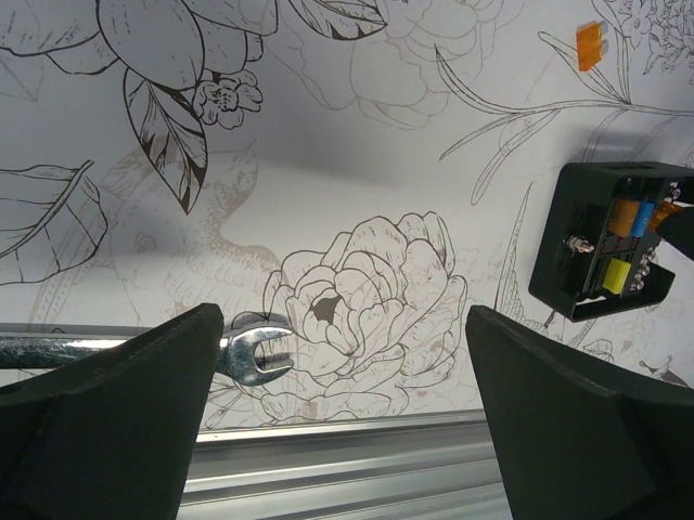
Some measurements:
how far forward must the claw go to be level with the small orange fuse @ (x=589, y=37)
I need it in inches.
5 in
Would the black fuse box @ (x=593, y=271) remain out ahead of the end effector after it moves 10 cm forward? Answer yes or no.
no
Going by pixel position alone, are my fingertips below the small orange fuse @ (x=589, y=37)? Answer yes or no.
yes
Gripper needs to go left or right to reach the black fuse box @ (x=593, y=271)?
right
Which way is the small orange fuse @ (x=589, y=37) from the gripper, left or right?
right
